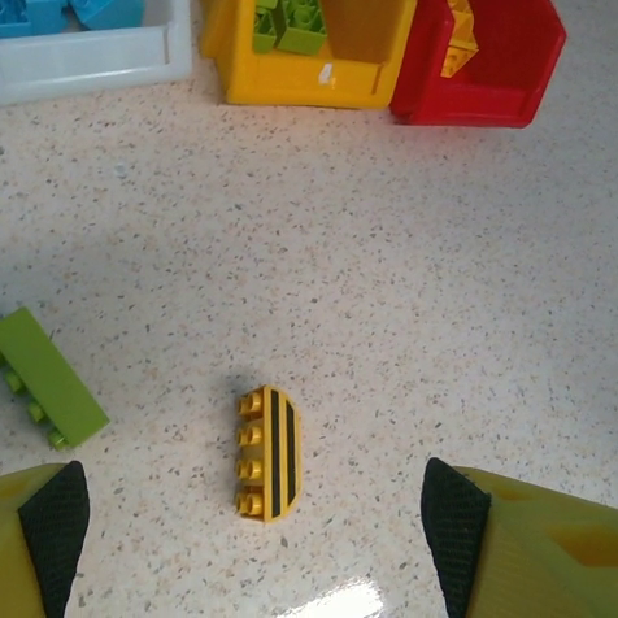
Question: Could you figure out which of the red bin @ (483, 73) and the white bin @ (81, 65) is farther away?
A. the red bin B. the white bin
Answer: A.

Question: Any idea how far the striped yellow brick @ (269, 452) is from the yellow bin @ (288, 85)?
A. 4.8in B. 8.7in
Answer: B.

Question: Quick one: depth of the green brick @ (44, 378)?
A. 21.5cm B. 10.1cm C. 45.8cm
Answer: A.

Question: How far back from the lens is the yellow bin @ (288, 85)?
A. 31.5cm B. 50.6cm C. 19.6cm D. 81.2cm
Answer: A.

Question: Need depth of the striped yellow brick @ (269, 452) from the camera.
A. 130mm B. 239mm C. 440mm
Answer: B.

